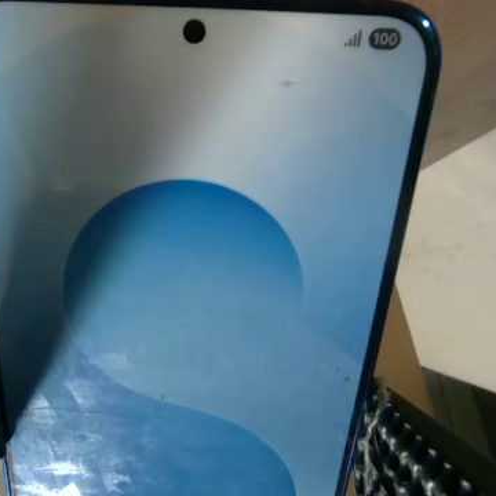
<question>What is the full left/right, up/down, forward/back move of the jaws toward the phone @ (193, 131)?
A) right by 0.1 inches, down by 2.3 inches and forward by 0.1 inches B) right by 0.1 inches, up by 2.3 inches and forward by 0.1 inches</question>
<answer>B</answer>
